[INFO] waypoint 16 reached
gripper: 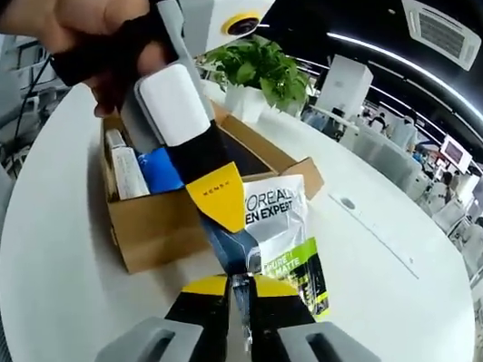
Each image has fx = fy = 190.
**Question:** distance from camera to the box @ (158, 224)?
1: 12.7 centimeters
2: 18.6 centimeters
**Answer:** 1: 12.7 centimeters

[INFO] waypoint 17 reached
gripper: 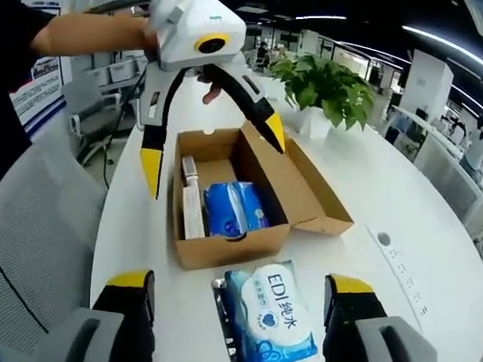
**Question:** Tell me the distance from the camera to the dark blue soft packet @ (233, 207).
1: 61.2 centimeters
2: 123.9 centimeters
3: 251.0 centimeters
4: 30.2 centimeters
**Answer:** 4: 30.2 centimeters

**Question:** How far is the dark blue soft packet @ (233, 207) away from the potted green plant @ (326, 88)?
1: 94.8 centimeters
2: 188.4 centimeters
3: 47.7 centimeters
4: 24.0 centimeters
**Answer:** 3: 47.7 centimeters

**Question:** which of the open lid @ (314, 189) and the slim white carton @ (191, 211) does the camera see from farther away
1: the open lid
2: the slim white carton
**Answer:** 1: the open lid

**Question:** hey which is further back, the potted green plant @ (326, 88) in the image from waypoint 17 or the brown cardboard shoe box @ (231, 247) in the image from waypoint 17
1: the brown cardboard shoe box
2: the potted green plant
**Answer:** 2: the potted green plant

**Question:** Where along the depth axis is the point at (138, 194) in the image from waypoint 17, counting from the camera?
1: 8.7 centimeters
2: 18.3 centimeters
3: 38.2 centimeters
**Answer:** 3: 38.2 centimeters

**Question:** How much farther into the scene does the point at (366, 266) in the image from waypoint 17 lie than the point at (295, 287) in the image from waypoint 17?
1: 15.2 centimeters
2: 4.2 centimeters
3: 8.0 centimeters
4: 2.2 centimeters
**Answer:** 3: 8.0 centimeters

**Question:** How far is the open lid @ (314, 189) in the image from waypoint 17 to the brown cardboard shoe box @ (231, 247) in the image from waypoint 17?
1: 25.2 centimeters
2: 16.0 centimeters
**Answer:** 1: 25.2 centimeters

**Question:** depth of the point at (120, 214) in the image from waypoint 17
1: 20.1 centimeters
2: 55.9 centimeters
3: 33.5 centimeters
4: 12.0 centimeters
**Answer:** 3: 33.5 centimeters

